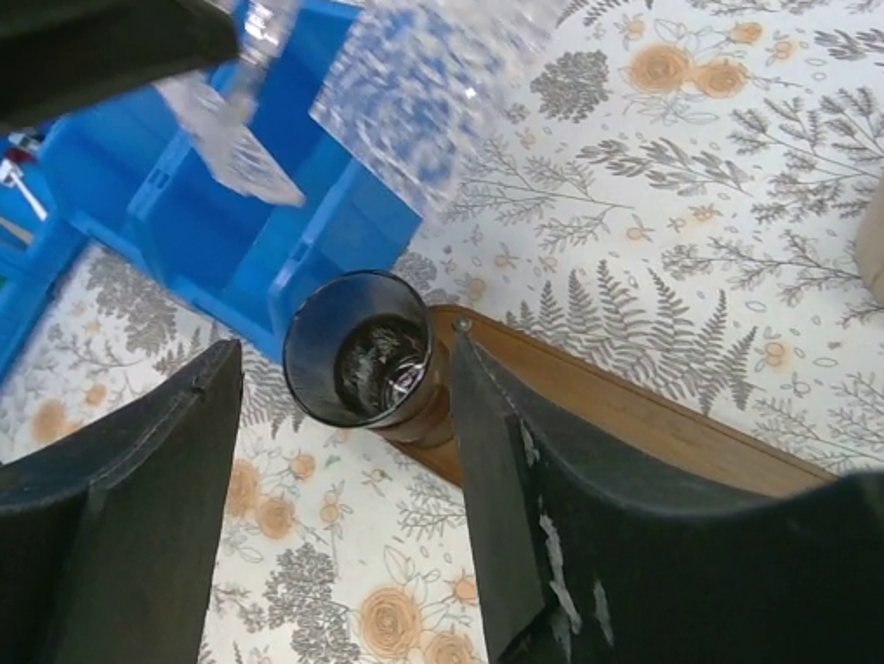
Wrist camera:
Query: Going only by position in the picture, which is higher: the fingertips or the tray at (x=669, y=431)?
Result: The fingertips.
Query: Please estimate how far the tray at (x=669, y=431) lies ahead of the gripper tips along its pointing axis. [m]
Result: 0.086 m.
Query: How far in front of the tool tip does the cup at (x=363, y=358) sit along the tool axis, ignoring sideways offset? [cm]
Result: 13.6 cm.
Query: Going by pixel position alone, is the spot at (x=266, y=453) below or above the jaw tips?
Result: Below.
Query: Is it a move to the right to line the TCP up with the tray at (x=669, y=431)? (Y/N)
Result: Y.
